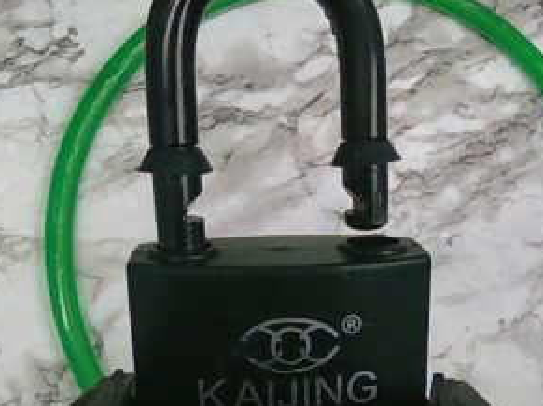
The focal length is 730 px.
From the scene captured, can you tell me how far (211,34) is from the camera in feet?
1.198

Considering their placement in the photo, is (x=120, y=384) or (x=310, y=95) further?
(x=310, y=95)

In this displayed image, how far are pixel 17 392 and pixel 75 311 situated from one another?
4.5cm

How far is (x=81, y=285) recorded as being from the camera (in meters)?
0.337

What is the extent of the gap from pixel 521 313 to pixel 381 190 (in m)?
0.290

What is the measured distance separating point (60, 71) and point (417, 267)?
0.262m

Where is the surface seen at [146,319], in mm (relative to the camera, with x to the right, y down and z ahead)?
(-21, 20, 123)

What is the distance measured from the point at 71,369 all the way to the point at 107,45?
5.84 inches

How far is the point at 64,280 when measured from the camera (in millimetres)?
325

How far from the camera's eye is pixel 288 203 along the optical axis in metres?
0.365

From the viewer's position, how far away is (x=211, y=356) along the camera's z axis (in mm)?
122

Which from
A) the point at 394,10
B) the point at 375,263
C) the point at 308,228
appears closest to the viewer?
the point at 375,263

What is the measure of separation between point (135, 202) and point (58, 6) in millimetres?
93

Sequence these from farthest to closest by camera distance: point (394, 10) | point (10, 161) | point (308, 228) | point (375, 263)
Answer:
1. point (394, 10)
2. point (308, 228)
3. point (10, 161)
4. point (375, 263)

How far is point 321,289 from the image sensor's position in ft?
0.394

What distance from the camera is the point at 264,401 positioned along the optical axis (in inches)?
4.79

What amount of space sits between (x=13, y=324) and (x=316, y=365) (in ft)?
0.791

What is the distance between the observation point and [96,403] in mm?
122

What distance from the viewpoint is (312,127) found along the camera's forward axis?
372 mm

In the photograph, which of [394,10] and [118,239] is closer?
[118,239]

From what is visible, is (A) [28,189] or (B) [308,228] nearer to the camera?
(A) [28,189]

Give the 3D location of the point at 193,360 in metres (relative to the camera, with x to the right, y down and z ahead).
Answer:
(-0.013, 0.027, 0.122)

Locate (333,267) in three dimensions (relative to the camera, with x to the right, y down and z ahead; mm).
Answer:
(10, 11, 121)
